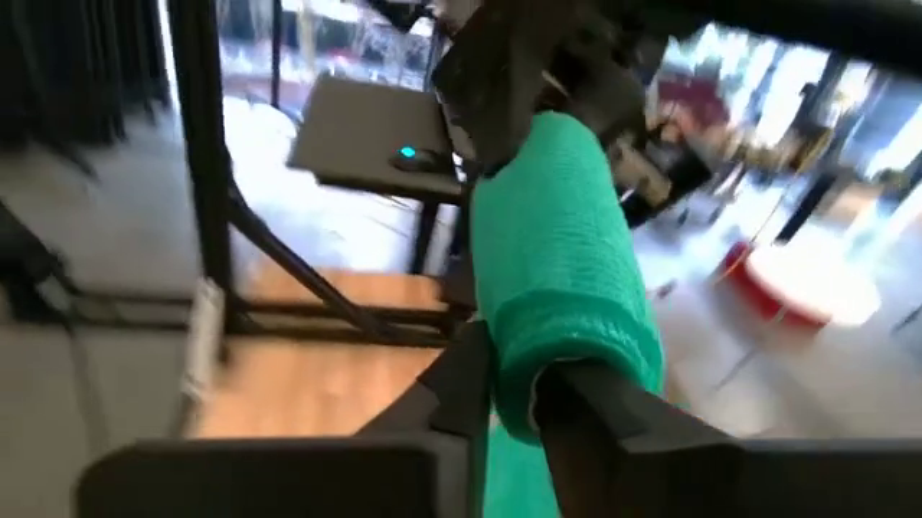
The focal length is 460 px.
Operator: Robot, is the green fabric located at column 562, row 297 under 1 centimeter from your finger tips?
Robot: no
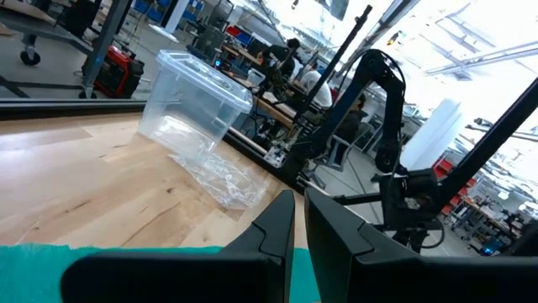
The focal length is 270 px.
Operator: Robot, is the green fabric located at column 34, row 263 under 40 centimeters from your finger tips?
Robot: yes
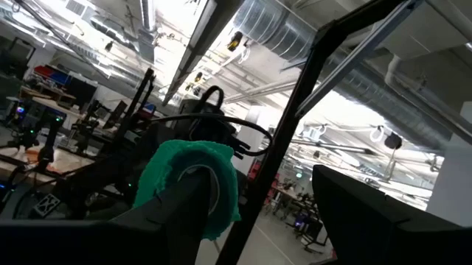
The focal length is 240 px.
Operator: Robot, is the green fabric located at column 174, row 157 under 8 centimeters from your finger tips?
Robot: yes
